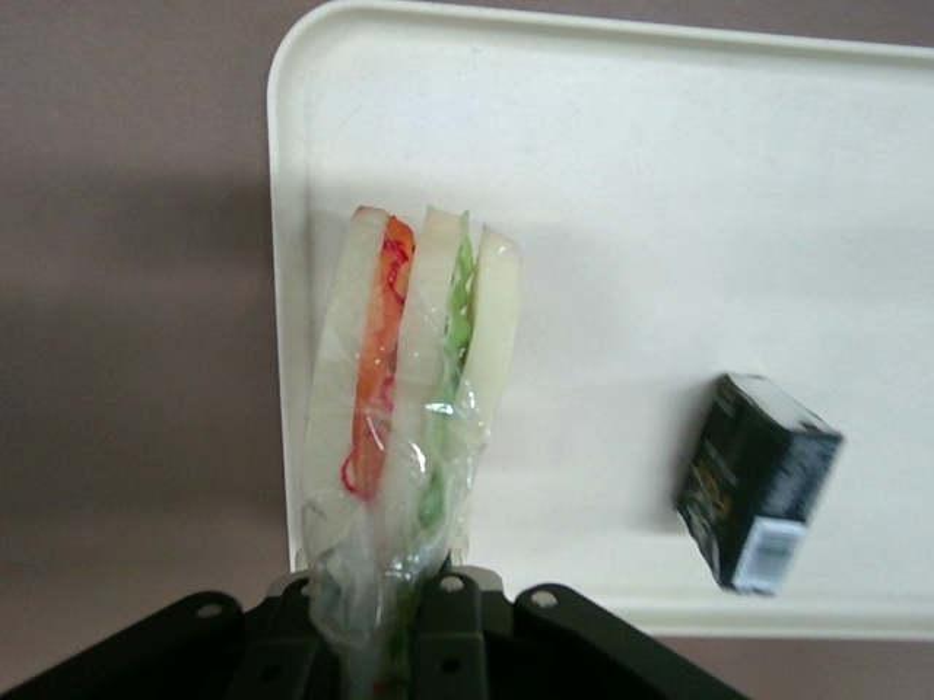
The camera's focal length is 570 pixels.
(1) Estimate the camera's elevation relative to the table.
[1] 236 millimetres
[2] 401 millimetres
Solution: [1] 236 millimetres
